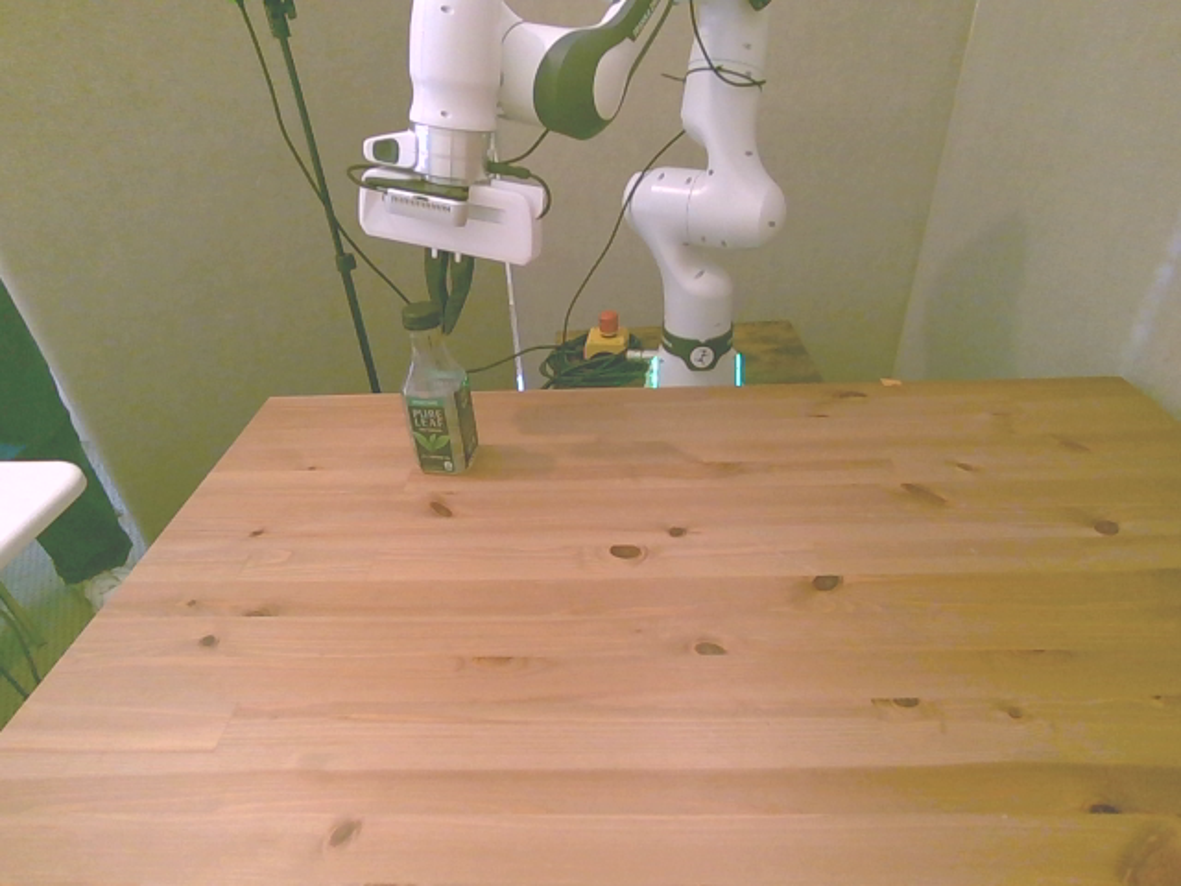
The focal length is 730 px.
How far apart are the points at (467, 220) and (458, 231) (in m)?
0.017
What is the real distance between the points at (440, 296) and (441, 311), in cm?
1.8
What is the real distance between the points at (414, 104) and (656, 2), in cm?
29.2
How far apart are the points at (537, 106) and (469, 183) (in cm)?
10.2
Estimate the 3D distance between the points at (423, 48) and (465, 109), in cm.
6.2
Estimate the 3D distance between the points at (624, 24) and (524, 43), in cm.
10.4
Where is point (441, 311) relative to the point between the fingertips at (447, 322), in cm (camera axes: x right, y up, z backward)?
-0.3, 1.0, 1.5
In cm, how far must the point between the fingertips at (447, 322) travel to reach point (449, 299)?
3.5
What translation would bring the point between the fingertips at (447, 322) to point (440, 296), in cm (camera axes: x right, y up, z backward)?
-0.3, 2.5, 2.6
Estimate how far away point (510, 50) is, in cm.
72.7
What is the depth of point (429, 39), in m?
0.671
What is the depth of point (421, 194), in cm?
77.1
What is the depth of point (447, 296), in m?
0.823
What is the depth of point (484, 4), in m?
0.669
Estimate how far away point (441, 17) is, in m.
0.661
